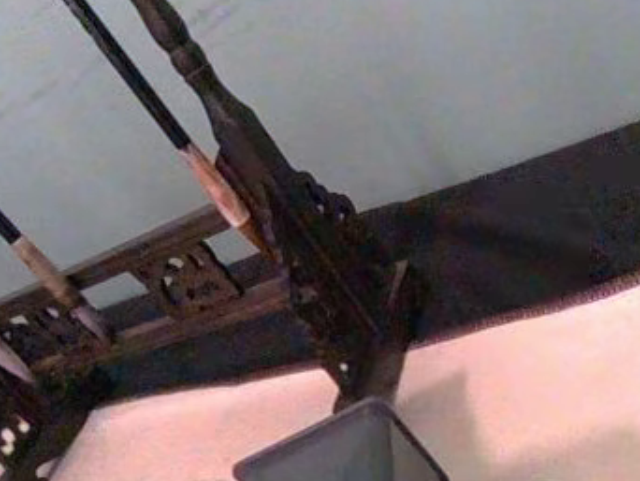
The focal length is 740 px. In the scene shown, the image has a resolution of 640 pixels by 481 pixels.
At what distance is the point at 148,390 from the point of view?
0.467 meters

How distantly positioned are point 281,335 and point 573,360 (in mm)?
191

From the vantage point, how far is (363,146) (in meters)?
0.462

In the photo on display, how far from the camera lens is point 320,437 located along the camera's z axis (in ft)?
0.802

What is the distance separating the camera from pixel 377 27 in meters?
0.410

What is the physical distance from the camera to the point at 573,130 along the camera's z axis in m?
0.403

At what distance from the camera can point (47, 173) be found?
57.8 centimetres

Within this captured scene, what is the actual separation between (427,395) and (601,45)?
0.202 meters

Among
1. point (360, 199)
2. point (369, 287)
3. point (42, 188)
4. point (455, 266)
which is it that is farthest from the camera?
point (42, 188)

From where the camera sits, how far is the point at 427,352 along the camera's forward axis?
1.078 ft

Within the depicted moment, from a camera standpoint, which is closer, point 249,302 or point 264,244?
point 264,244

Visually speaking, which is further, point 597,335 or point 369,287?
point 369,287

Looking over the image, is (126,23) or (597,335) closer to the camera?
(597,335)

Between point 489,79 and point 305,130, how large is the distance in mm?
122

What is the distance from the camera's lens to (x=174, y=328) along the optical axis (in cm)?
37.2

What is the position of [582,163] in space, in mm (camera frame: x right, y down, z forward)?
(136, -40, 378)

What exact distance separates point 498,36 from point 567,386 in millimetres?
205

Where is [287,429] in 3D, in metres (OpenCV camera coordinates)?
(-0.015, 0.090, 0.348)

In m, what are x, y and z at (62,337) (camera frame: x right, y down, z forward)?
(-0.143, 0.055, 0.414)

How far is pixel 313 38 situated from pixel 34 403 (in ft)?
0.919

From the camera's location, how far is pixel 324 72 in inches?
17.32

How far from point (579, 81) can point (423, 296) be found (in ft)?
0.466

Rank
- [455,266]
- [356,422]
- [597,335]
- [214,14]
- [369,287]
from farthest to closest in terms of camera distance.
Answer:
[214,14]
[455,266]
[369,287]
[597,335]
[356,422]
